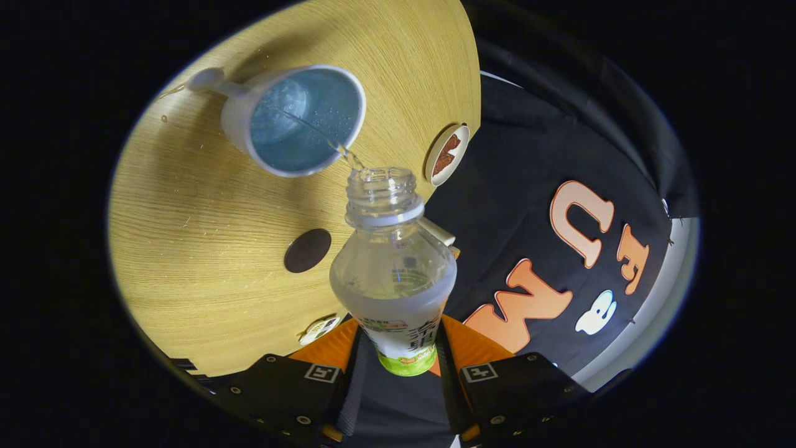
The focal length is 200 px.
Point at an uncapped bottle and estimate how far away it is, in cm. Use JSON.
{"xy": [393, 274], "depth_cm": 7.9}
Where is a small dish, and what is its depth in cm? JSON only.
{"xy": [448, 155], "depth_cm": 54.2}
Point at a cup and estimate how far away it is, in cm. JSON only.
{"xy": [292, 121], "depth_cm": 14.8}
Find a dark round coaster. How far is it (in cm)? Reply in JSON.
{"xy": [307, 250], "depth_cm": 36.1}
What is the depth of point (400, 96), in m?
0.275
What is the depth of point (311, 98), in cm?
13.7
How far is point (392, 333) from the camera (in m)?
0.092
